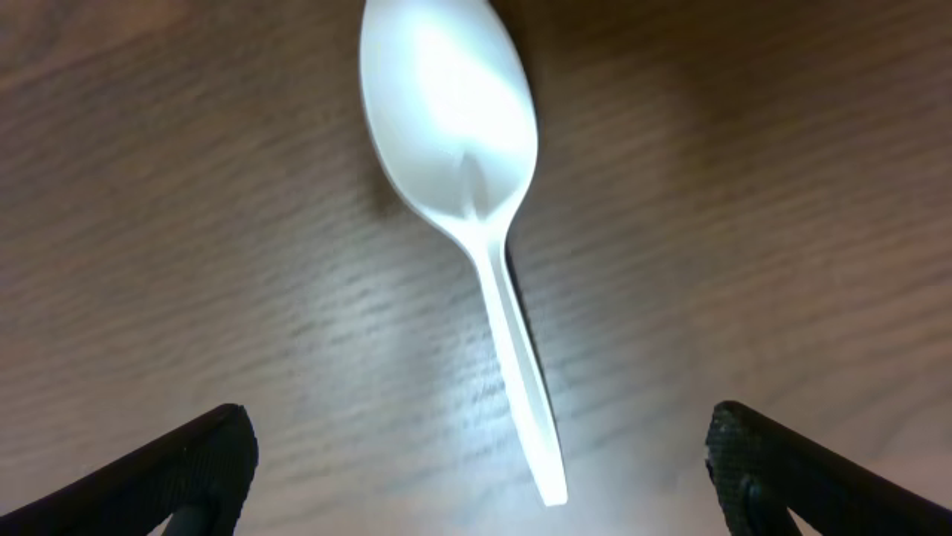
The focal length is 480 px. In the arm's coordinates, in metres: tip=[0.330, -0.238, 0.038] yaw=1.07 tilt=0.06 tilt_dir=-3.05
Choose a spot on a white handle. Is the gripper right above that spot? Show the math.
White handle: pixel (527, 395)
Spot straight below the gripper: (478, 320)
Offset right in the image ≈ 0.016 m
Offset up in the image ≈ -0.025 m
Image right, in the arm's axes = (cos(yaw), sin(yaw)) = (cos(1.07), sin(1.07)) = (0.480, 0.877)
Image up, in the arm's axes = (-sin(yaw), cos(yaw)) = (-0.877, 0.480)
Move = offset right × image right + offset up × image up = 0.016 × (0.480, 0.877) + (-0.025) × (-0.877, 0.480) = (0.030, 0.002) m
Target = tip + move = (0.330, -0.238) + (0.030, 0.002) = (0.360, -0.236) m
Distance to move = √(0.030² + 0.002²) = 0.030 m
Lined up (within 0.02 m)? 0.030 ≥ 0.02, so no
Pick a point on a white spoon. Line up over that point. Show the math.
White spoon: pixel (448, 99)
Spot straight below the gripper: (478, 320)
Offset right in the image ≈ -0.007 m
Offset up in the image ≈ 0.062 m
Image right, in the arm's axes = (cos(yaw), sin(yaw)) = (cos(1.07), sin(1.07)) = (0.480, 0.877)
Image up, in the arm's axes = (-sin(yaw), cos(yaw)) = (-0.877, 0.480)
Move = offset right × image right + offset up × image up = -0.007 × (0.480, 0.877) + 0.062 × (-0.877, 0.480) = (-0.058, 0.024) m
Target = tip + move = (0.330, -0.238) + (-0.058, 0.024) = (0.272, -0.214) m
Distance to move = √((-0.058)² + 0.024²) = 0.063 m
Lined up before moving (within 0.02 m)? 0.063 ≥ 0.02, so no
